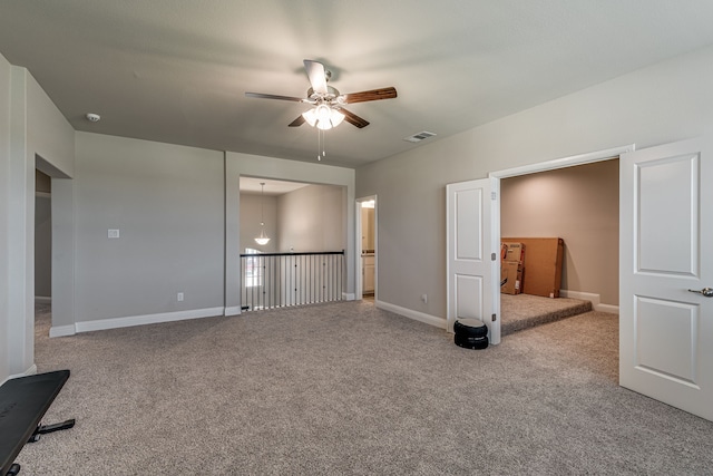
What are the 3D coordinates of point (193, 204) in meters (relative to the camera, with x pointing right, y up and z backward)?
(-2.59, 0.53, -4.98)

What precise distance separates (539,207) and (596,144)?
347 cm

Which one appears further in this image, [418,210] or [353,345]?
[418,210]

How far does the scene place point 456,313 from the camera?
13.6 ft

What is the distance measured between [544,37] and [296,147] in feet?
11.4

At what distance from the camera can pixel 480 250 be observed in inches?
151

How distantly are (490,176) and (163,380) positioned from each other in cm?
402

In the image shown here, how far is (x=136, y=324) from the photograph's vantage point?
4562mm

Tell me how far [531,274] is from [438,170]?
3075 mm

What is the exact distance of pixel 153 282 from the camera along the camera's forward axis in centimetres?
470

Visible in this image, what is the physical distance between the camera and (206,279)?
16.6ft

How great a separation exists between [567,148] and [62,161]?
18.4 feet

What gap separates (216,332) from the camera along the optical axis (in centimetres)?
424

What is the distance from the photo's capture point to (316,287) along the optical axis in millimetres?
8016

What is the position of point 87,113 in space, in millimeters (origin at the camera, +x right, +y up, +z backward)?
(-3091, 1433, -3613)

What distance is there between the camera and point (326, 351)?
3539 millimetres

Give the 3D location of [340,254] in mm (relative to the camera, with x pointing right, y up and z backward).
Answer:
(-340, -352, -6617)

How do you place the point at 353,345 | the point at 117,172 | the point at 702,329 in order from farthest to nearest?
the point at 117,172
the point at 353,345
the point at 702,329

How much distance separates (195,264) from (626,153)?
5491mm

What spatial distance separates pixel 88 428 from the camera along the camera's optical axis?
6.95ft

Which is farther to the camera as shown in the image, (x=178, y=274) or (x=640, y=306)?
(x=178, y=274)

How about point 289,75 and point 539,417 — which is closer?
point 539,417

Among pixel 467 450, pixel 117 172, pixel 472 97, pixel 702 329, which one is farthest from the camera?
pixel 117 172
